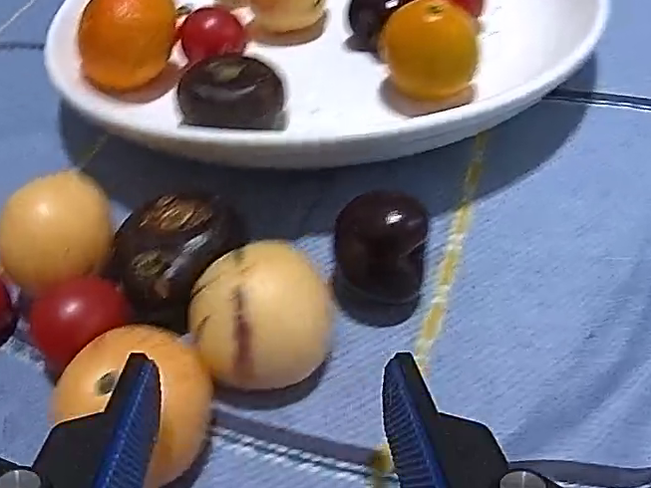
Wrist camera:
> If the picture were reflected across its vertical centre line, is the striped melon then to the left or right of the dark plum?
right
> Which way could the striped melon slide in the image and risk hitting the dark plum, left or right?
right
